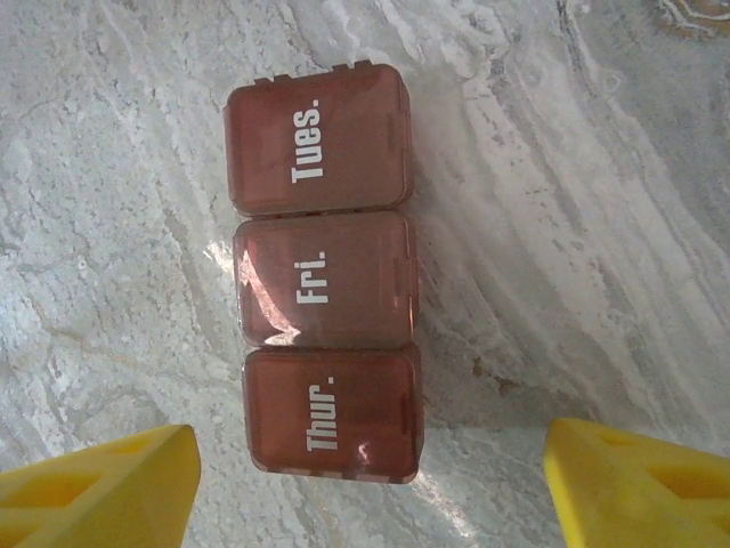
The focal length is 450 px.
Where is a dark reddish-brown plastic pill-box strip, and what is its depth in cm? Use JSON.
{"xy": [321, 142], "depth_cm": 9.3}
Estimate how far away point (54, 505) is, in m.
0.072
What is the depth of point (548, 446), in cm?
9.3
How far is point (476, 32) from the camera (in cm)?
10.3
